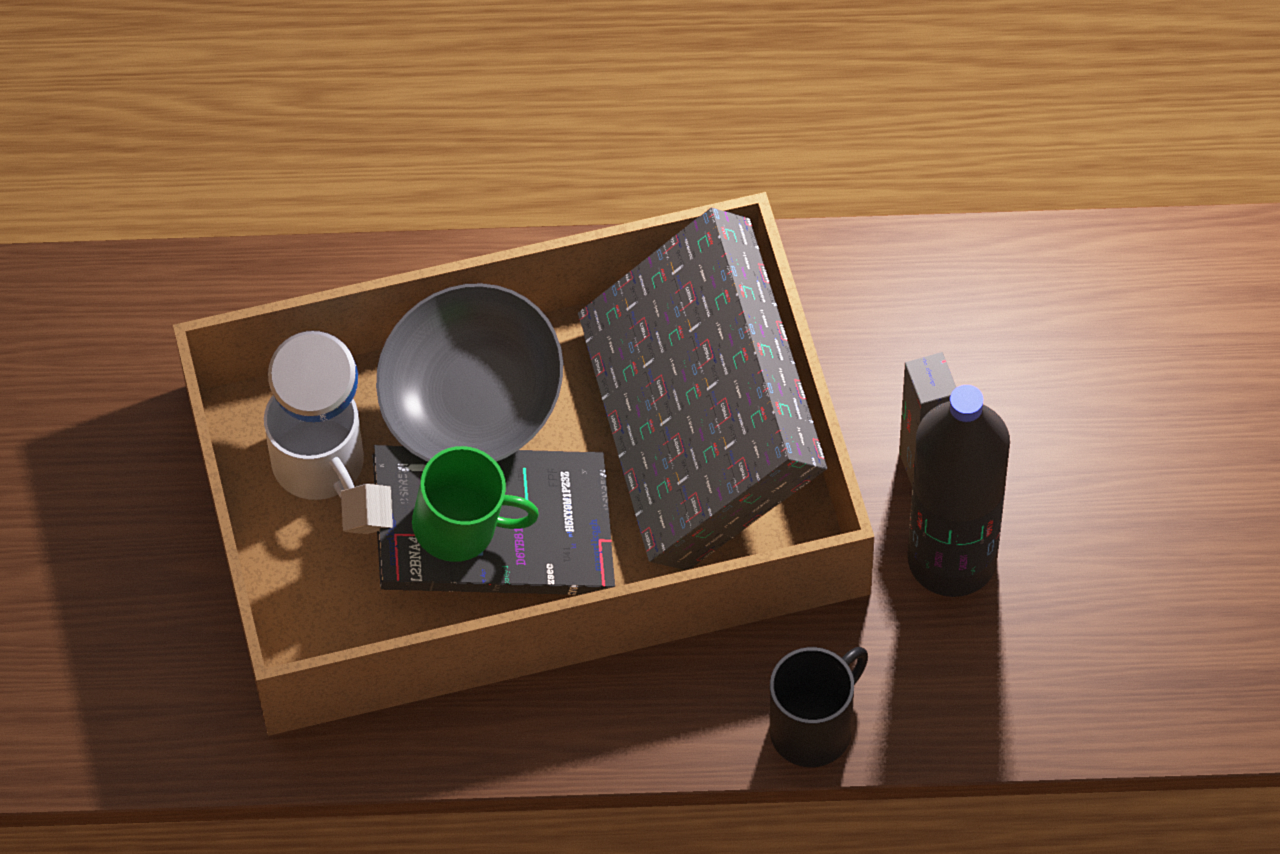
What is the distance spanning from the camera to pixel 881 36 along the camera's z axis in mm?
5617

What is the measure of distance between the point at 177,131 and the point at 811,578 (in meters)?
1.512

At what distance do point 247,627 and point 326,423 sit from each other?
12.22 inches

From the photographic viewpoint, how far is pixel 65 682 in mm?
4376

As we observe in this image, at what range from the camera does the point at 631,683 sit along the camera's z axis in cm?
436.5

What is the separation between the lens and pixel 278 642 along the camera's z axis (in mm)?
4390

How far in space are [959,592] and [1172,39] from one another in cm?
141.3

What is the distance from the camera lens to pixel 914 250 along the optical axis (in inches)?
181.06

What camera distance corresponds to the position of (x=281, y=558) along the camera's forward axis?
14.551ft

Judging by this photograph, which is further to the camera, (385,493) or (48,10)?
(48,10)

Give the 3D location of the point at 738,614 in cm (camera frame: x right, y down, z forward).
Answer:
(9.5, 18.1, 437.3)

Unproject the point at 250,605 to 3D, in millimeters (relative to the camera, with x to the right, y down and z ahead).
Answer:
(-379, 174, 4410)

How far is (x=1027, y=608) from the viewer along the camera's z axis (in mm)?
4397

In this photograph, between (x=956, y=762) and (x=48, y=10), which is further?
(x=48, y=10)

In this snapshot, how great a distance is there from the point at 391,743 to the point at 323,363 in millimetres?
376

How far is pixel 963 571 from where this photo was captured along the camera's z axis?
4359mm

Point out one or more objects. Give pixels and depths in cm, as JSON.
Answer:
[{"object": "block", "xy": [366, 508], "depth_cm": 433.5}, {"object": "bottle", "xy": [958, 495], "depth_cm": 422.5}]
